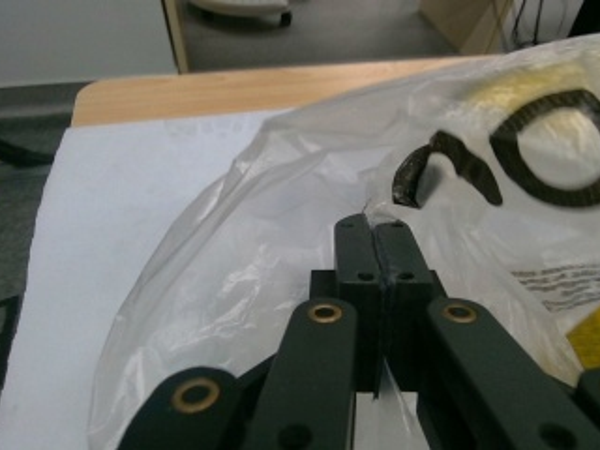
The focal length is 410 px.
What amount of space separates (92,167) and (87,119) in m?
0.086

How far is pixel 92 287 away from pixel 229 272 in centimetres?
8.9

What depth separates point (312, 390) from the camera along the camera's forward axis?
5.5 cm

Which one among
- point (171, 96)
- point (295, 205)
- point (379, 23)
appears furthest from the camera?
point (379, 23)

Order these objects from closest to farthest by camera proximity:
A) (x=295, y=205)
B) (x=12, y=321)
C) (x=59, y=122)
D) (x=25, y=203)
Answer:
(x=295, y=205), (x=12, y=321), (x=25, y=203), (x=59, y=122)

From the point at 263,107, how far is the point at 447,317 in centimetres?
32.6

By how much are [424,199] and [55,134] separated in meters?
1.378

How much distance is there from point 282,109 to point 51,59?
112.2cm

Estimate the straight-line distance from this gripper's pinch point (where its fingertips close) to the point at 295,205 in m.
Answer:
0.078

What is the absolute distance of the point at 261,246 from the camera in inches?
7.40

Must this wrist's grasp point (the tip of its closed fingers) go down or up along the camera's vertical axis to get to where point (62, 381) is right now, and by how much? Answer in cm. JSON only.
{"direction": "down", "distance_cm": 6.5}

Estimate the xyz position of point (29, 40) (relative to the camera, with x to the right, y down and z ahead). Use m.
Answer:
(-0.730, -0.500, 1.145)

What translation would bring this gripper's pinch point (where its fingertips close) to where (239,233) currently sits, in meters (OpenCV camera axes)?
(-0.045, -0.004, 0.080)

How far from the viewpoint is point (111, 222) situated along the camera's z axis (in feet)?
0.842

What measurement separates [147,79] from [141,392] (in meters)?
0.310

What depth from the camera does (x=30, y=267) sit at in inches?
9.23

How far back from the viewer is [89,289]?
8.88 inches

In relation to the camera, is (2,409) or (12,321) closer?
(2,409)

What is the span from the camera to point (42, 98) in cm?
130.5

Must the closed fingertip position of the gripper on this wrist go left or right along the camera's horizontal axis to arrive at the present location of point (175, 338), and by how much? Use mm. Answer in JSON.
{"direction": "left", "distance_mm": 72}

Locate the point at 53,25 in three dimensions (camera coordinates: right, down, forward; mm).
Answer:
(-652, -531, 1120)

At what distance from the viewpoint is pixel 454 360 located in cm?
6.0

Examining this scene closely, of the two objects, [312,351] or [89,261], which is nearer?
[312,351]

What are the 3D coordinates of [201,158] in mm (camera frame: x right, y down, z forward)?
(-70, -48, 297)

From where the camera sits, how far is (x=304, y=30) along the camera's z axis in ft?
5.643

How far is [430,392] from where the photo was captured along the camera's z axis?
7.3 centimetres

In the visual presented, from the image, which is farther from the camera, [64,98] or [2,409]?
[64,98]
